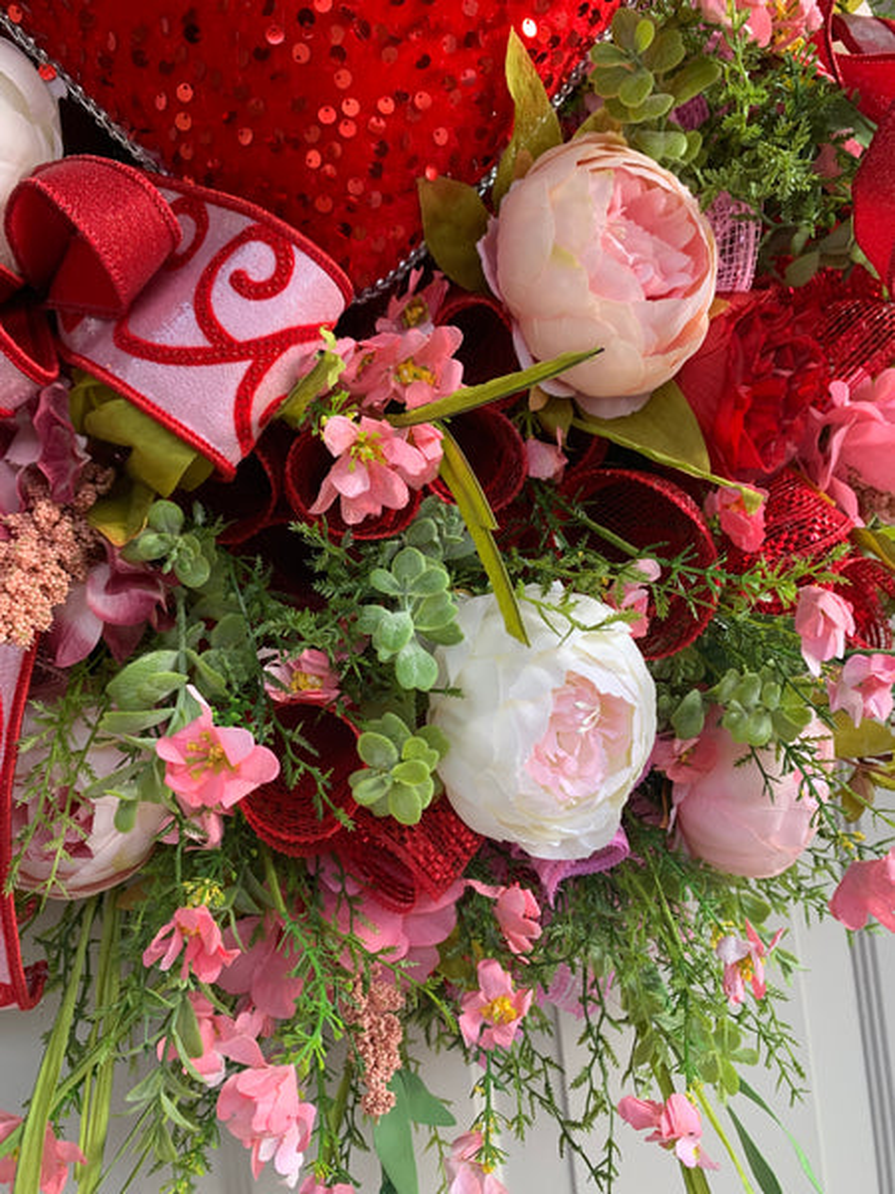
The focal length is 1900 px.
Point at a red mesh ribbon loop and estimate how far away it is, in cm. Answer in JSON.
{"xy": [657, 536], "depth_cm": 71.3}
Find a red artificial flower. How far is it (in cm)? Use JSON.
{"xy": [756, 383], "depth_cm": 70.7}
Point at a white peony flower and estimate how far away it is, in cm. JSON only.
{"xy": [543, 725], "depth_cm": 64.3}
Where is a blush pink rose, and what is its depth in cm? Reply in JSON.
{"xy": [603, 269], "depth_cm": 65.2}
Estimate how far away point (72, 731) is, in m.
0.643
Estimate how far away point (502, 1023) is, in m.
0.703
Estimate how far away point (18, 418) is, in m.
0.597
